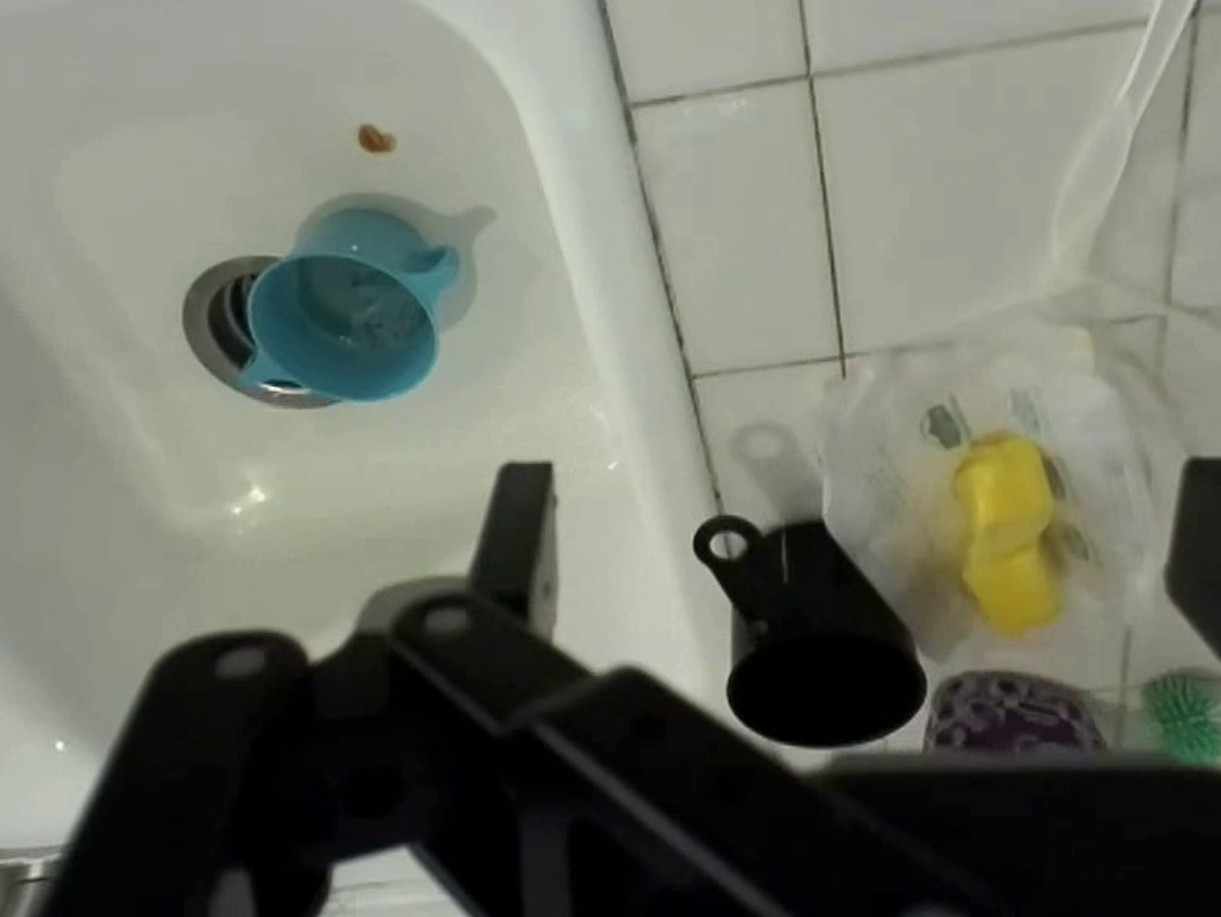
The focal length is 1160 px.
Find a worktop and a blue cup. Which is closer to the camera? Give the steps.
Worktop: at (974, 174), depth ≈ 36.5 cm
Blue cup: at (349, 316), depth ≈ 60.6 cm
Depths: 36.5 < 60.6
Closer: worktop
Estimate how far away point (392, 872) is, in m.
0.65
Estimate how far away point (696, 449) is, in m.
0.44
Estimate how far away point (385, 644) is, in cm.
11.3
